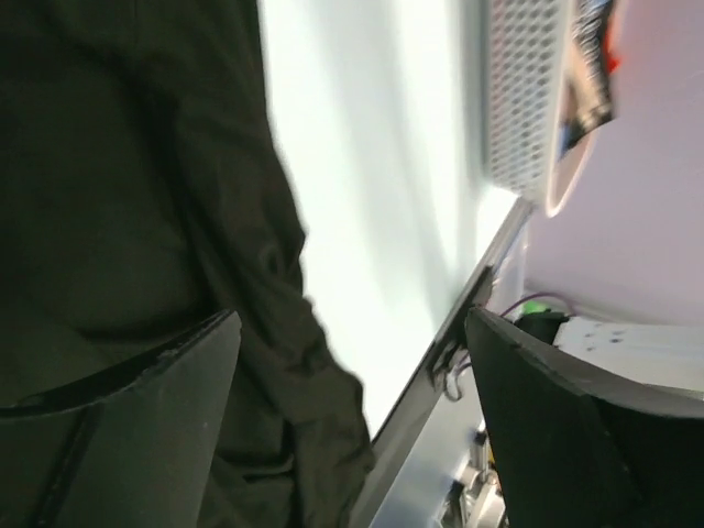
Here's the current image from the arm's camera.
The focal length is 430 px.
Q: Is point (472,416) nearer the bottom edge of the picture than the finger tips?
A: Yes.
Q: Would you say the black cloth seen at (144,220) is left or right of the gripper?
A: Going by the photo, left.
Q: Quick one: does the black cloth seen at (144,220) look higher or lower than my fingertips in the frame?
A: In the frame, the black cloth seen at (144,220) appears higher than the fingertips.
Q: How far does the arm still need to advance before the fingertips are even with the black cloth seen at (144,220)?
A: 5.0 centimeters in the pointing direction.
